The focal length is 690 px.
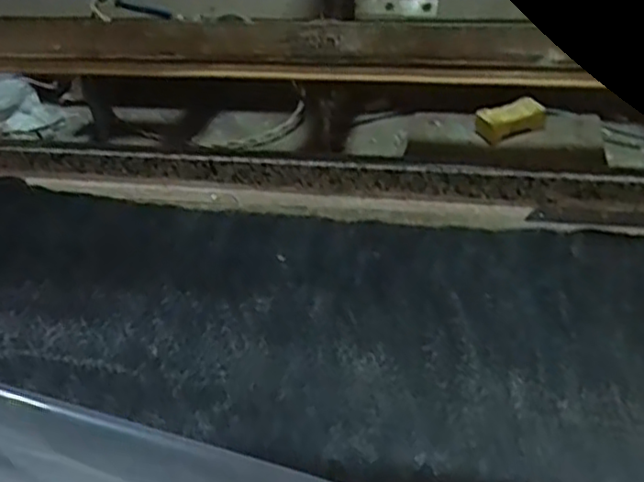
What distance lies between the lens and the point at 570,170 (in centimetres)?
47.5

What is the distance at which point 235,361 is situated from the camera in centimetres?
40.6

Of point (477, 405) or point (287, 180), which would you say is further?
point (287, 180)

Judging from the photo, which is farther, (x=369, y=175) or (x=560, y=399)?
(x=369, y=175)

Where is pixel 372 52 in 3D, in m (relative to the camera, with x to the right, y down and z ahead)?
(0.033, -0.124, 0.453)

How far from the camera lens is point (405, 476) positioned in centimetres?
34.5

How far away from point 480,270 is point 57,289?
280mm

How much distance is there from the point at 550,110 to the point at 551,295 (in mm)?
176

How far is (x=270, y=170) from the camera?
1.699 feet

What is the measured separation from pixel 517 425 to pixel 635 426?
58 mm

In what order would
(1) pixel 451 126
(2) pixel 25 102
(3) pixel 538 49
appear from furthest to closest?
(2) pixel 25 102, (1) pixel 451 126, (3) pixel 538 49

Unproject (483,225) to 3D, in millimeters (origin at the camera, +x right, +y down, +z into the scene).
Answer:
(112, -10, 478)

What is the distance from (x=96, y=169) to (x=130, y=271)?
116 millimetres

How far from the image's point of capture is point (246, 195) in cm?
53.6

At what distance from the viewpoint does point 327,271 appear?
1.490 feet

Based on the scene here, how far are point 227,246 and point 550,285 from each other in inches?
8.46

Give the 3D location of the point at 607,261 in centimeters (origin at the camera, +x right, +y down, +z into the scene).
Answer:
(18.2, 1.3, 43.9)

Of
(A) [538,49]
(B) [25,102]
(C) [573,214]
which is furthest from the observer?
(B) [25,102]

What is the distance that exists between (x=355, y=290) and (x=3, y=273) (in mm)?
244

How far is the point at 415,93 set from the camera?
599 mm

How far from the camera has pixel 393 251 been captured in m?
0.464

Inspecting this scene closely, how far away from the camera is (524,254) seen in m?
0.449

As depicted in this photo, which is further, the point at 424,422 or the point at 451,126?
the point at 451,126
